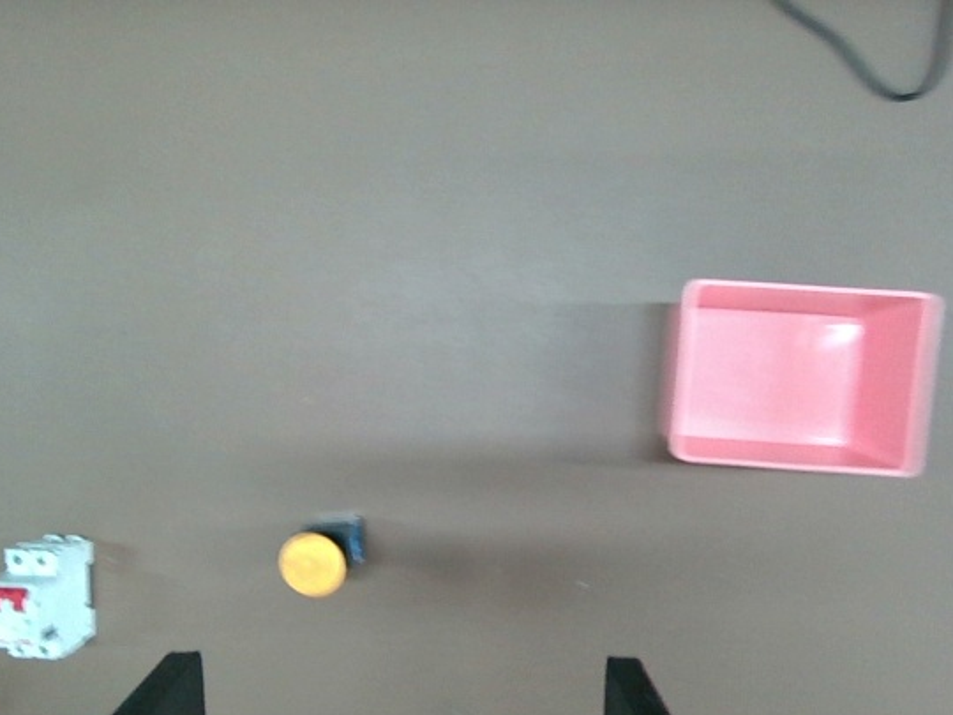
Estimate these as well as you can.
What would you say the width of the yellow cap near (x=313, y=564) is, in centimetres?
~4.1 cm

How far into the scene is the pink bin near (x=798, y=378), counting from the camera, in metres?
~0.469 m

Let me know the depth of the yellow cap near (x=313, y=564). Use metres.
~0.421 m

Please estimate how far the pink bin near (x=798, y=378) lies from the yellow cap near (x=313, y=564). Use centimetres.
~34.9 cm

